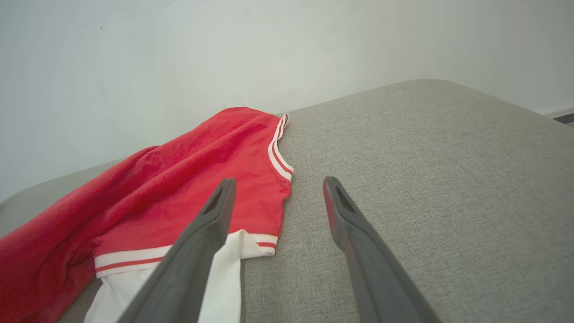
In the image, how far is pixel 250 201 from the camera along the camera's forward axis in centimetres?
21.7

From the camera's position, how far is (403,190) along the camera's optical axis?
197 millimetres

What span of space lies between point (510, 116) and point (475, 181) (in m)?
0.144

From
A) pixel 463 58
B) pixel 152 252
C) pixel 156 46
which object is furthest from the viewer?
pixel 463 58

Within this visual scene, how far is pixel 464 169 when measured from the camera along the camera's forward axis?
20.2cm

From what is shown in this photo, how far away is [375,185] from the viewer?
208mm

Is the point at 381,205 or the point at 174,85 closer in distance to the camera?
the point at 381,205

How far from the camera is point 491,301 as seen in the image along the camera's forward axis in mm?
125

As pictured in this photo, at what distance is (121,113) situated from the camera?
548 millimetres

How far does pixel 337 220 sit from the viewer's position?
89mm

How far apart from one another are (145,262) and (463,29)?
2.489 ft

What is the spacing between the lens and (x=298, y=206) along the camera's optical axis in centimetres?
20.6

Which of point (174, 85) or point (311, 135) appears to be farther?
point (174, 85)

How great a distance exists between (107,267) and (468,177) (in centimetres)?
32.2

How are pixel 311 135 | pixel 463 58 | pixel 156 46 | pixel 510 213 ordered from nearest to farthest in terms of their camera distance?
pixel 510 213
pixel 311 135
pixel 156 46
pixel 463 58

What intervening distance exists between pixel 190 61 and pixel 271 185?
0.442m

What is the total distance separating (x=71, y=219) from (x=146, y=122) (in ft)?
1.445

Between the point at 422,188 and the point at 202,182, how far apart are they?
9.11 inches

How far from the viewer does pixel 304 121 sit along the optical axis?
35.8 centimetres

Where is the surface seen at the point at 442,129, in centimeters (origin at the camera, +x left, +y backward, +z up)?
(-18.1, -25.7, 5.8)

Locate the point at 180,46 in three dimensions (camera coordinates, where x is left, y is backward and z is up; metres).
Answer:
(0.242, -0.483, 0.294)

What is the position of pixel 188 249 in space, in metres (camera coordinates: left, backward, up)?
(0.032, -0.070, -0.023)

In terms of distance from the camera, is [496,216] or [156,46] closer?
[496,216]
